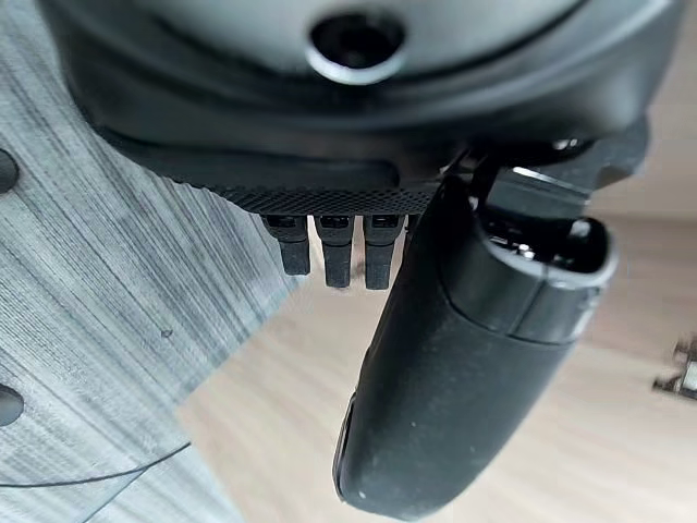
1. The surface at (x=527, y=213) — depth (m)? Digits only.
0.057
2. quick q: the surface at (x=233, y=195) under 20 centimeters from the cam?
yes
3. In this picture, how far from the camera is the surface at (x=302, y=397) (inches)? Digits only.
20.0
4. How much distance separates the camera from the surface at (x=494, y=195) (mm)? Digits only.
56
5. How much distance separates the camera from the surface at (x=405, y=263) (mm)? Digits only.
66
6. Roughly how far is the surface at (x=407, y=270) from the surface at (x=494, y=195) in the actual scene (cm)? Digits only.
2.1
